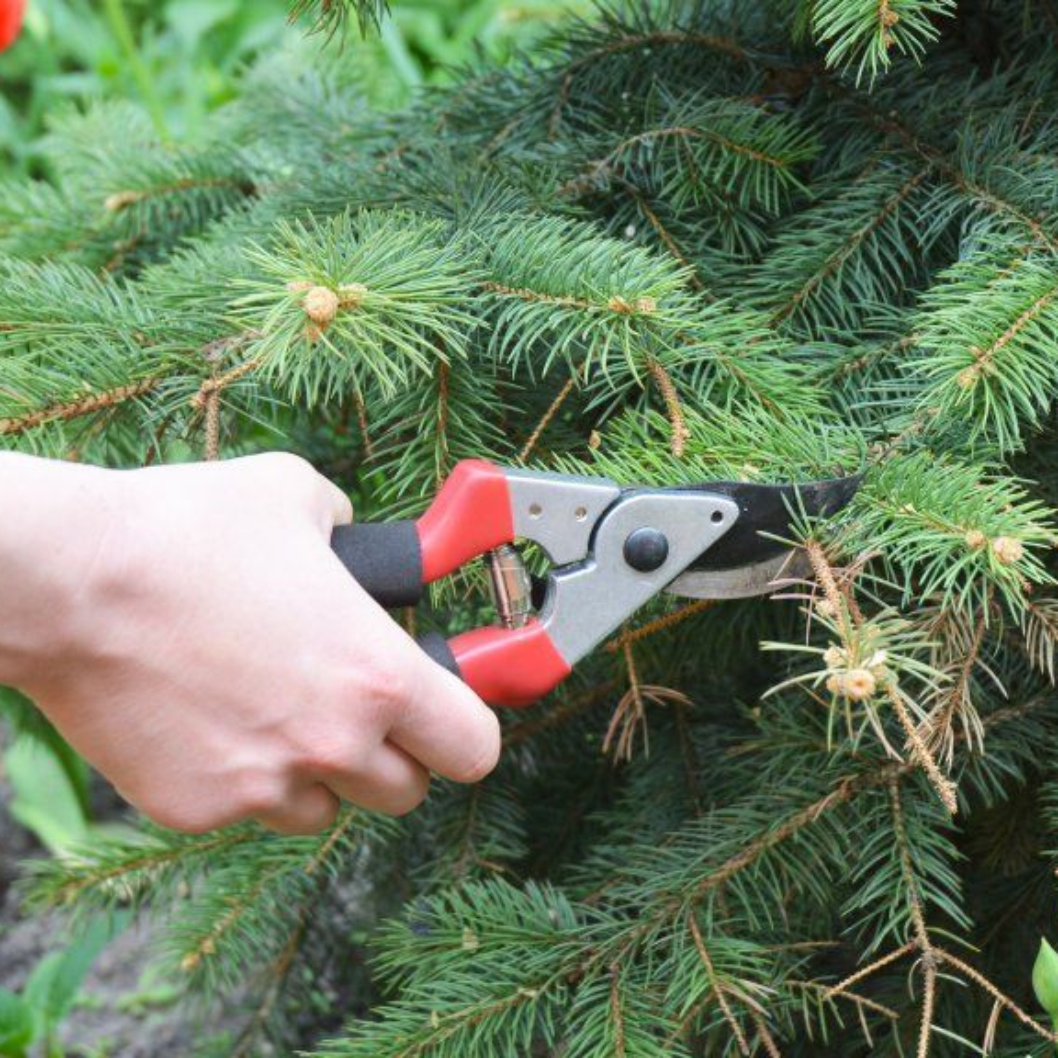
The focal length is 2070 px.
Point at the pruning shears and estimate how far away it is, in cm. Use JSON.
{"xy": [583, 557], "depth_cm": 51.7}
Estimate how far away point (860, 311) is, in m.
0.603
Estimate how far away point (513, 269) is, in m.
0.541
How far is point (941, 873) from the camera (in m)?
0.560
